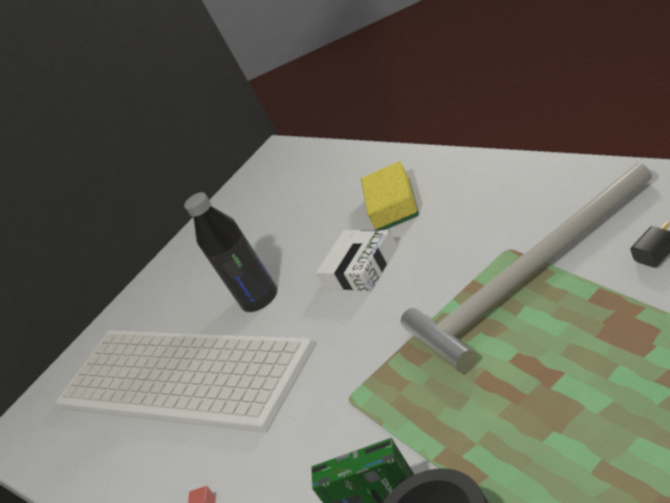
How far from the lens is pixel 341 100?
300.8 cm

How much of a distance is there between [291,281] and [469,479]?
1.610 ft

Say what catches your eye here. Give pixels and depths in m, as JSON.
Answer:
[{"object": "box", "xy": [357, 260], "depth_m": 1.182}, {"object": "hammer", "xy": [517, 274], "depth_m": 1.046}]

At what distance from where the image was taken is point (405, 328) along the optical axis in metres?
1.07

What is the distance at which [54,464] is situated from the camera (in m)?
1.19

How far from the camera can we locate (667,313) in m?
0.94

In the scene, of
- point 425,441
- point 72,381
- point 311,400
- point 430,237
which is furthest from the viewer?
point 72,381

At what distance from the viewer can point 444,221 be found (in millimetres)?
1216

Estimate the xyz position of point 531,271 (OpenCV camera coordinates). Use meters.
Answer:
(0.216, 0.022, 1.050)

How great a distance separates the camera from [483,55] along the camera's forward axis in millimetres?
2824

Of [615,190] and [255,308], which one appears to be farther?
[255,308]

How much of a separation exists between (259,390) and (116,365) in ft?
0.85

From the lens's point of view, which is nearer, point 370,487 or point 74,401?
point 370,487

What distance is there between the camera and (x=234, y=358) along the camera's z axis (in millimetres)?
1164

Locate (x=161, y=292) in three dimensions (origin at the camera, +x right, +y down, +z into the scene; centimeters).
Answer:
(-25.2, 6.0, 138.3)

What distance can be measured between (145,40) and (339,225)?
1.344 feet

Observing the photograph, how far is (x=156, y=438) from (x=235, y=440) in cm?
12.0

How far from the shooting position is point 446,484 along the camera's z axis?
85.0cm
